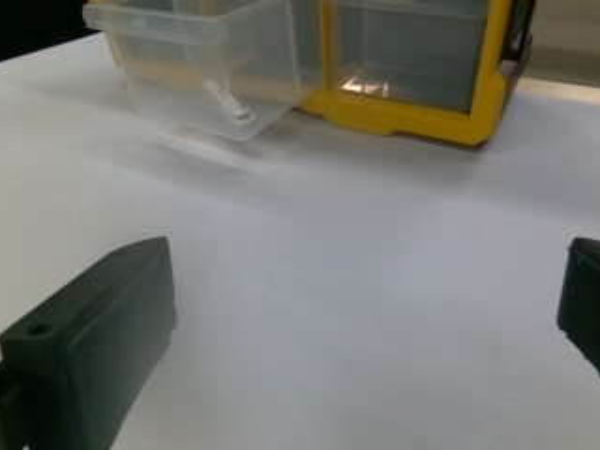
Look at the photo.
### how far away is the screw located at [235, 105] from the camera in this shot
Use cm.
26.5 cm

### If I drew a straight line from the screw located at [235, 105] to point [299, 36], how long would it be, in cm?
7.6 cm

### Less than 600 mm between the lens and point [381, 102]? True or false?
true

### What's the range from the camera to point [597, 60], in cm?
85.3 cm

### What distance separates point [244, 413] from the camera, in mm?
154 mm

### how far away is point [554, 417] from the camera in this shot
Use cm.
14.0 cm

